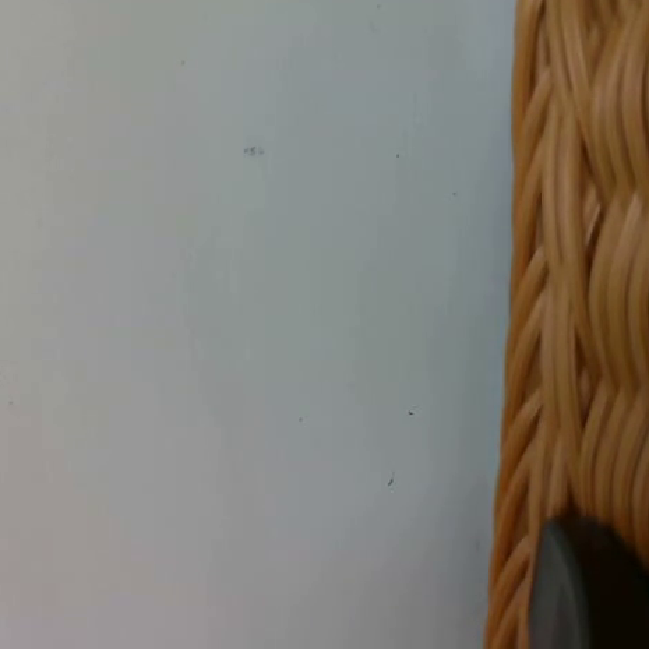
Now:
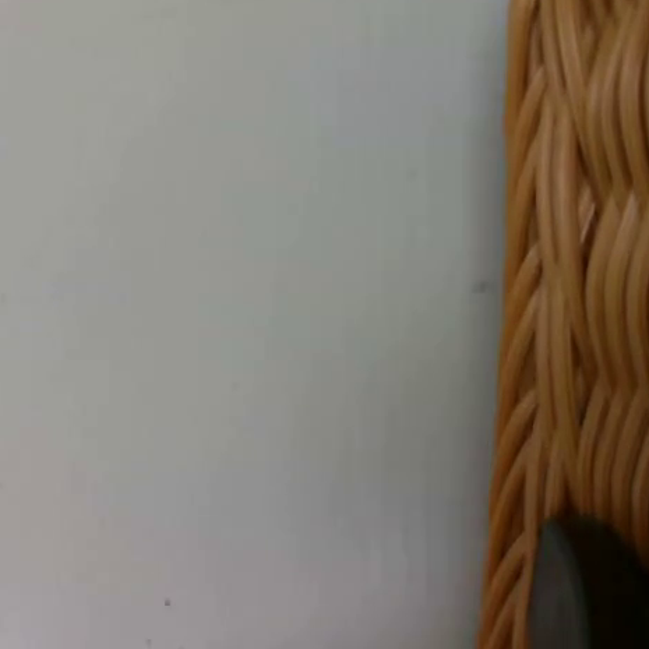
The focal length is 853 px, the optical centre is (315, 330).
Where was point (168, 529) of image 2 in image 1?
out of view
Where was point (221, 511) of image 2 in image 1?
[39, 310]
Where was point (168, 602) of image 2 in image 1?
[1, 373]
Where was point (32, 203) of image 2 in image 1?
out of view
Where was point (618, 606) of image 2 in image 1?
on the gripper
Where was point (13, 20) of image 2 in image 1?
out of view
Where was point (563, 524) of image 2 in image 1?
on the gripper
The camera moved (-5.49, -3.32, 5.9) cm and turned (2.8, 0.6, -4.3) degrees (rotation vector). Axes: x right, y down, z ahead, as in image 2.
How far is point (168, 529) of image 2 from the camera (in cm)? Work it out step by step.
Match in image 1: out of view, so can't triangulate
Estimated depth ≈ 15.3 cm
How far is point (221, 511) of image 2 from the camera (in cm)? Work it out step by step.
Match in image 1: (39, 310)
Lens distortion: small
Without the rotation = (39, 310) rotated by (-2.8, -0.6, 4.3) degrees = (30, 331)
Parallax in x = 30 − 221 = -191 px
Pixels from centre = 30 − 315 = -285 px
Depth = (focal length × move right − pixels from centre × move ahead) ÷ parallax = (853 × (-5.49) − (-285) × 5.9) ÷ (-191) = (-4682.97 − (-1681.5)) ÷ (-191) = -3001.47 ÷ (-191) = 15.7 cm
